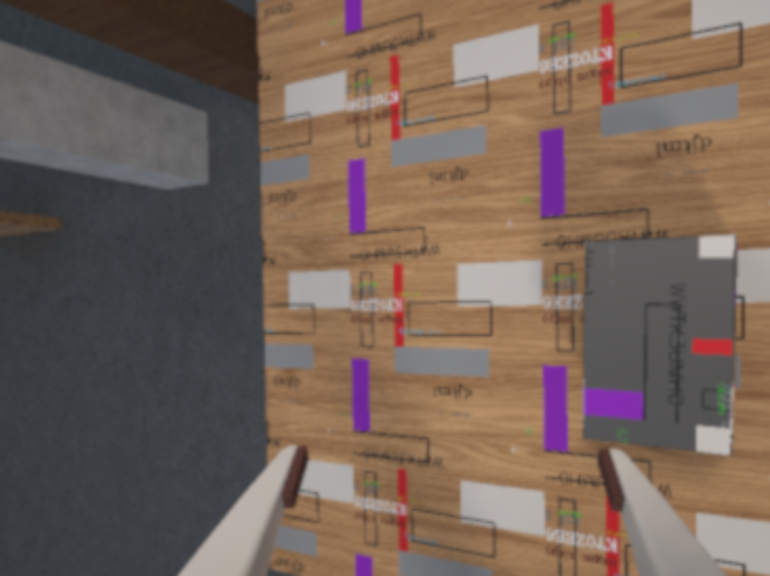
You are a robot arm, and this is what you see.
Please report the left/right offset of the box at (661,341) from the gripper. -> right: 4.6 in
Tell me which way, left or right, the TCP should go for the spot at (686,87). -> right
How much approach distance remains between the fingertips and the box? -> 7.2 in
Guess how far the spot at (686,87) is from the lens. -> 15.8 in
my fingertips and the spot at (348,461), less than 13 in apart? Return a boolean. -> false
